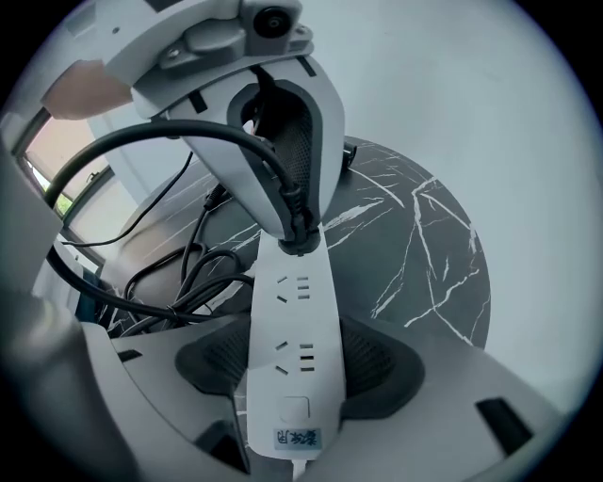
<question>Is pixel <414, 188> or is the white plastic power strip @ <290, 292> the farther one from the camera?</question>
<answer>Of pixel <414, 188> and the white plastic power strip @ <290, 292>, the one sitting further away is pixel <414, 188>.</answer>
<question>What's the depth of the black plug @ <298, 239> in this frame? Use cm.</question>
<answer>The black plug @ <298, 239> appears at a camera distance of 11 centimetres.</answer>
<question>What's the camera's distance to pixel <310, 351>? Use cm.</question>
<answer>The camera is separated from pixel <310, 351> by 7 centimetres.</answer>
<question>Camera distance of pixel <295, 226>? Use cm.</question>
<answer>The camera sees pixel <295, 226> at a depth of 9 centimetres.</answer>
